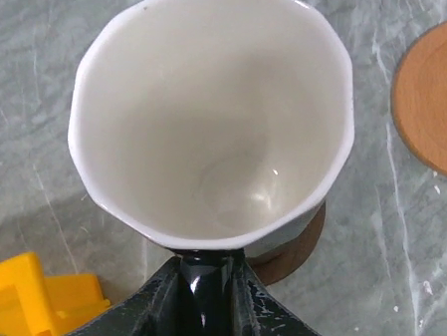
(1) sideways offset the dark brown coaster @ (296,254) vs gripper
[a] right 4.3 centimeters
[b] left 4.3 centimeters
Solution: [a]
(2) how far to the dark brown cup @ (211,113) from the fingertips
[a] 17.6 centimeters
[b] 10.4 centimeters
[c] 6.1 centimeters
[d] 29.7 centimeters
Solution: [c]
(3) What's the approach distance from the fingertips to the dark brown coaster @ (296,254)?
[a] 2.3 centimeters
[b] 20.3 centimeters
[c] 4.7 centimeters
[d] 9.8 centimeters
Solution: [c]
